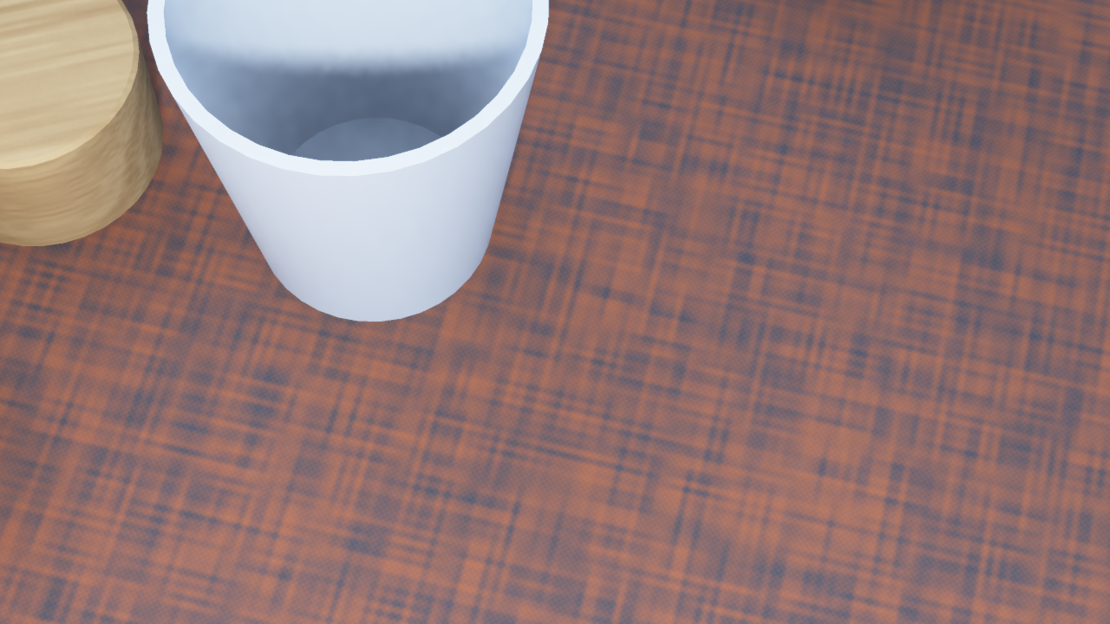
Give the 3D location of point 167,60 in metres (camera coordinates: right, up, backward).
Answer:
(-0.070, 0.046, -0.375)

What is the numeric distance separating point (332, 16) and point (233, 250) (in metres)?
0.06

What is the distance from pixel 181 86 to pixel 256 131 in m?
0.07

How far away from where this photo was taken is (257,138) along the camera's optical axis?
0.44 metres

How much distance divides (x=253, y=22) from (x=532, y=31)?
0.231 ft

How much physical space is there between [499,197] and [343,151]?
50mm

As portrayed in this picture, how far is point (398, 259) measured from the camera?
0.41 m

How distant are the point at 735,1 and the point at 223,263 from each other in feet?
0.44

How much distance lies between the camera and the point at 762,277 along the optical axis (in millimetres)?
449

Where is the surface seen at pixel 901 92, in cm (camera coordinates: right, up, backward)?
(7.9, 5.0, -47.1)

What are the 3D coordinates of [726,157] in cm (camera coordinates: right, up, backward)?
(3.8, 3.5, -46.2)

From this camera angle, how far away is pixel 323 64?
442mm

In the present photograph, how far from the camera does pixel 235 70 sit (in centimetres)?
42.0

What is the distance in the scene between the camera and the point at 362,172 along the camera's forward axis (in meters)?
0.36

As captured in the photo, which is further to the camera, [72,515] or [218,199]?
[218,199]

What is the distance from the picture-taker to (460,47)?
0.43 metres

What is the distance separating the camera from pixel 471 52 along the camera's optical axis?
42.7 centimetres

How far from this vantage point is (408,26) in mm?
434

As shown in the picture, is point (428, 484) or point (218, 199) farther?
point (218, 199)
